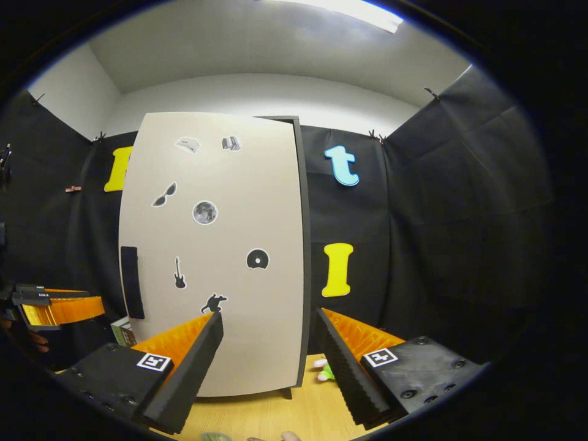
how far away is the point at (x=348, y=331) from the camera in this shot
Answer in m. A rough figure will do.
Estimated at 0.11 m.
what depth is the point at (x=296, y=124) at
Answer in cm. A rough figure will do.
It's roughly 42 cm from the lens.
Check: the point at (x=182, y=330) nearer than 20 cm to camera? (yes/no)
yes
